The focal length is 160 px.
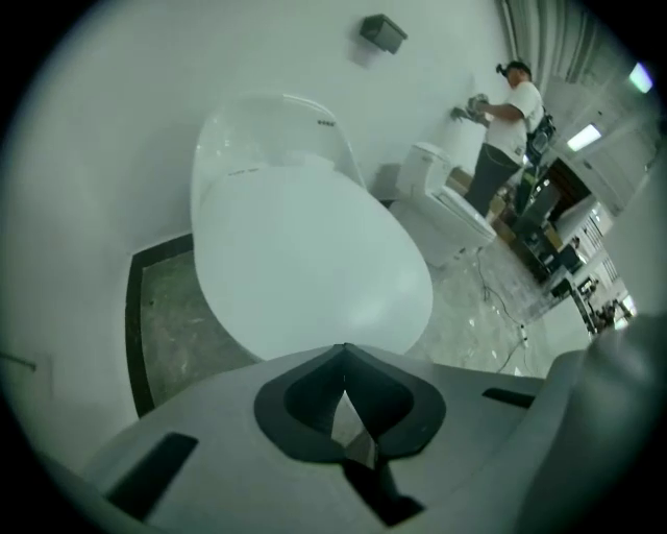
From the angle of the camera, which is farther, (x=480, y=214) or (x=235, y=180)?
(x=480, y=214)

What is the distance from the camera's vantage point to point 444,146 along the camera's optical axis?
1.17 meters

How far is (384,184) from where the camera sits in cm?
113.6

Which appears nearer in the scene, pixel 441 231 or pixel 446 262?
pixel 441 231

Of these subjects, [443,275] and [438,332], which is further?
[443,275]

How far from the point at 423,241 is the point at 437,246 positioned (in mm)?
98

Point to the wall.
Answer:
(125, 93)

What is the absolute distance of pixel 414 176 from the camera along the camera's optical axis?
2.715 ft

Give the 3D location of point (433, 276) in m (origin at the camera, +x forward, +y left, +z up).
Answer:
(0.961, -0.628, -0.066)

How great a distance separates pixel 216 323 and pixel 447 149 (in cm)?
227.9

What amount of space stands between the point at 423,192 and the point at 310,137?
0.77m

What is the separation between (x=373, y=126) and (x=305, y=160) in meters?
0.67

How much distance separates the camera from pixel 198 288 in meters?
0.52

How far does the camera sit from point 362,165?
2.901 feet

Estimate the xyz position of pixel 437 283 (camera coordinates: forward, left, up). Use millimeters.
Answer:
(935, -645, -106)

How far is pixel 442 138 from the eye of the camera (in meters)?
1.06

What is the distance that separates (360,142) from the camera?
74.3cm

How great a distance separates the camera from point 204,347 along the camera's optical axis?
406mm
